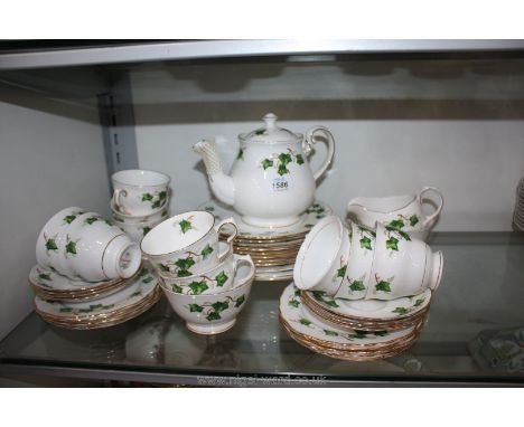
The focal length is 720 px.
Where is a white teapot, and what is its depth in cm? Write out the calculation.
Pixel: (268, 173)
Opposite edges: (211, 187), (331, 158)
Apparent size = √((331 - 211)² + (187 - 158)²) = 123 px
True size ≈ 18.3 cm
Distance = focal length × true size / apparent size = 720 × 18.3 / 123 = 107.1 cm
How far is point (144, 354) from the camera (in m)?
0.962
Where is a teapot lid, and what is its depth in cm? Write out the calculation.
Pixel: (270, 133)
Opposite edges: (239, 135), (300, 134)
Apparent size = √((300 - 239)² + (135 - 134)²) = 61 px
True size ≈ 9.1 cm
Distance = focal length × true size / apparent size = 720 × 9.1 / 61 = 107.4 cm
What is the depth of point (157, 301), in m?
1.044
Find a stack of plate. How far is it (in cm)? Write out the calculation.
Pixel: (353, 324)
Opposite edges: (280, 319), (421, 328)
Apparent size = √((421 - 280)² + (328 - 319)²) = 141 px
True size ≈ 18.3 cm
Distance = focal length × true size / apparent size = 720 × 18.3 / 141 = 93.4 cm
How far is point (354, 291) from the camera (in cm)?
93.3
